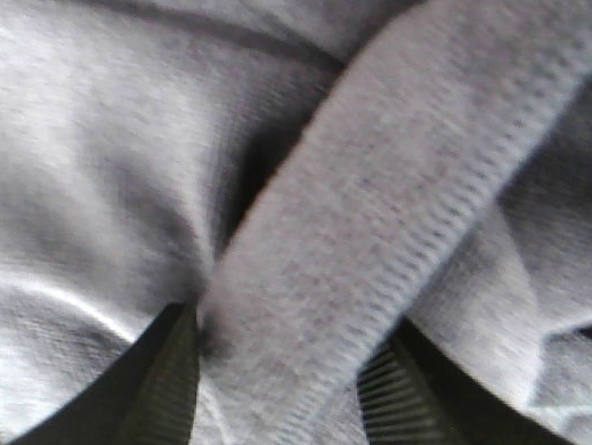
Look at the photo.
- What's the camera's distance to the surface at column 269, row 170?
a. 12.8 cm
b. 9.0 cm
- a
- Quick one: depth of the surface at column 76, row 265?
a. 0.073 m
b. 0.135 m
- b
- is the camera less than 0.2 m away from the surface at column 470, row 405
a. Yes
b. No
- a
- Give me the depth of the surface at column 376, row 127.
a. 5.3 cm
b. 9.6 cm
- b
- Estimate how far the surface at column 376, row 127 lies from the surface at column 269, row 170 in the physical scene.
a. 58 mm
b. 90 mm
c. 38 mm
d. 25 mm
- c
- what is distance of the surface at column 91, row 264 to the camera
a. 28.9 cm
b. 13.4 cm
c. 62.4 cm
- b
